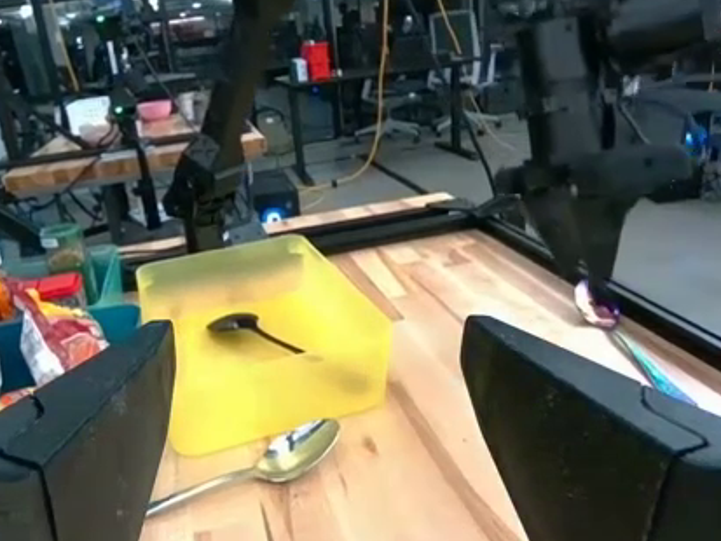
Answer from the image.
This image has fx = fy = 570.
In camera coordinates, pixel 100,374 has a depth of 7.8 cm.
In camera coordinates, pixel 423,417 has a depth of 44.5 cm.
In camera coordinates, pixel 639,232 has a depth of 329.4 cm.
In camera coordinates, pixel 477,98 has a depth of 493.2 cm.
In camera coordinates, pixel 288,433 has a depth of 39.6 cm.
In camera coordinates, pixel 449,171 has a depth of 404.5 cm.
